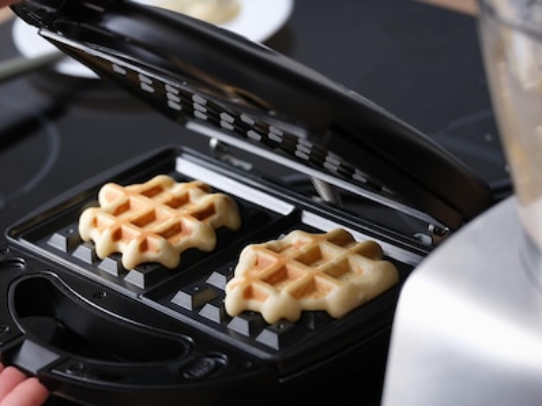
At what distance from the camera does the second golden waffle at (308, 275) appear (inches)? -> 41.1
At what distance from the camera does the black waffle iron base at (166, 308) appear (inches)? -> 41.3
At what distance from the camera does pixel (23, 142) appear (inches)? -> 53.4
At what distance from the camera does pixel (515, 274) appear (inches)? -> 34.9
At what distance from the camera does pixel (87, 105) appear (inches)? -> 55.4
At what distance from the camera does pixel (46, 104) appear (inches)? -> 55.7
